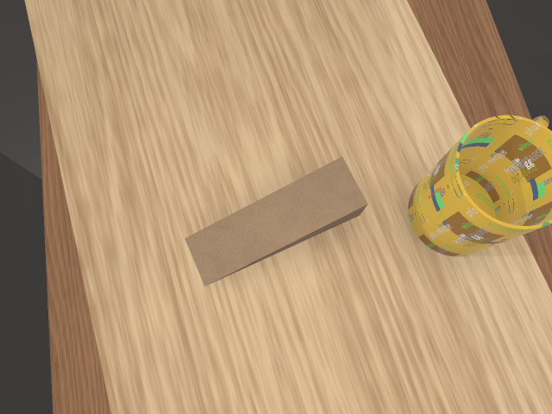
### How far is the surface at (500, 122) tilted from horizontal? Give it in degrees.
89

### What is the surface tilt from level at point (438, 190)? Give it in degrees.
90

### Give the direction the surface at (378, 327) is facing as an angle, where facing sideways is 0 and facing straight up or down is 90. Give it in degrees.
90

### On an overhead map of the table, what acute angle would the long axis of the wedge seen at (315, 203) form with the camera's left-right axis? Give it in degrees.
25

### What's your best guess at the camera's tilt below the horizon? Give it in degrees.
74

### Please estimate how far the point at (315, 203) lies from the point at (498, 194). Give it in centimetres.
17.6

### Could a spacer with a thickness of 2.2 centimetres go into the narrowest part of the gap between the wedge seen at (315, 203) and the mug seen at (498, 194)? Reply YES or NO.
YES

